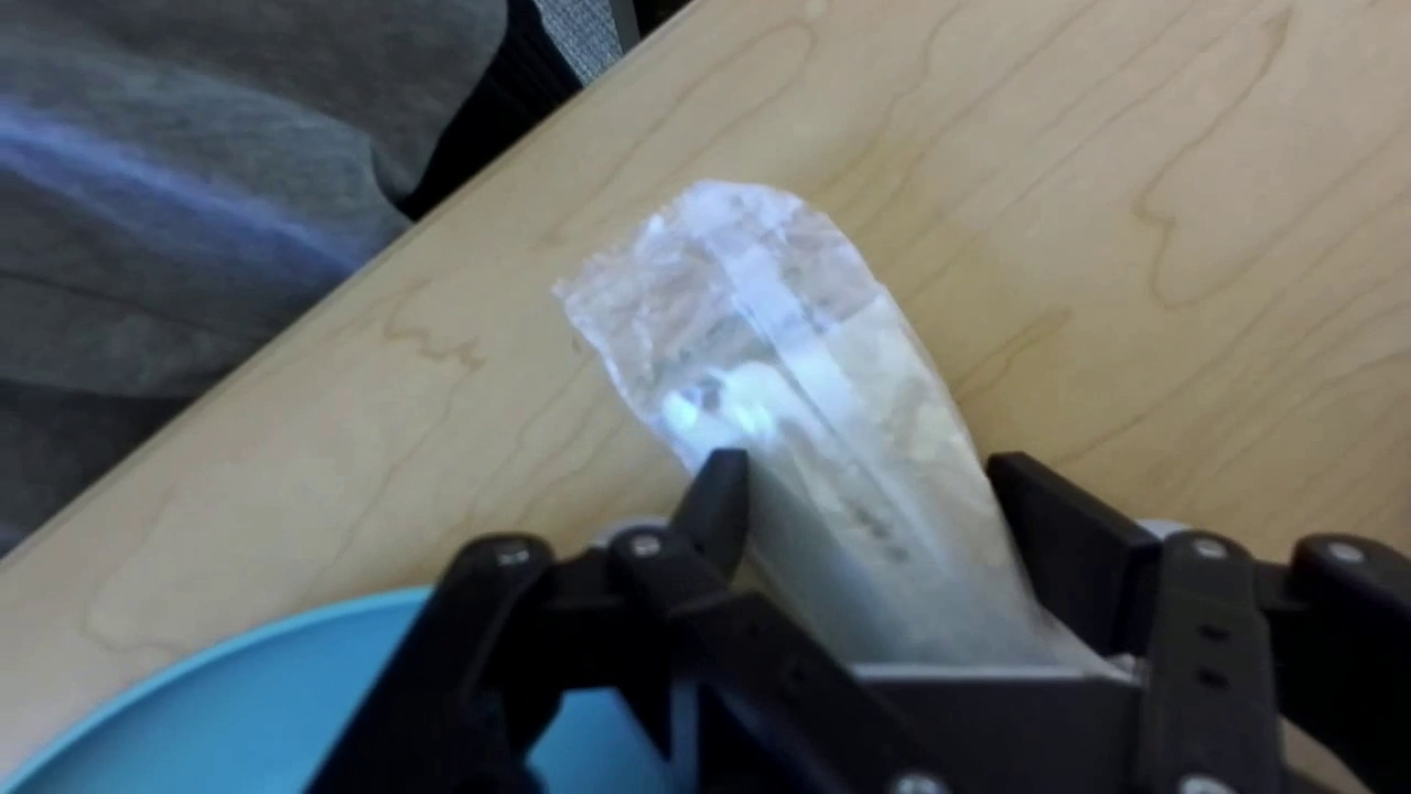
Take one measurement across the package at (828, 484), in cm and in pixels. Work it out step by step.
Real size ≈ 4.6 cm
Edge pixels: (757, 534), (951, 398)
Size in the image = sqrt((951 - 757)^2 + (534 - 398)^2) = 237 px
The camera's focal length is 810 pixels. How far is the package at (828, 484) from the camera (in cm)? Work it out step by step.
Distance = focal length * real size / size in the image = 810 * 4.6 / 237 = 15.7 cm
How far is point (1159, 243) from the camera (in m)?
0.174
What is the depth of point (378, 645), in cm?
15.7
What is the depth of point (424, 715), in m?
0.087
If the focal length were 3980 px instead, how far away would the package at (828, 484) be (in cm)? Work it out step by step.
Distance = focal length * real size / size in the image = 3980 * 4.6 / 237 = 77.2 cm
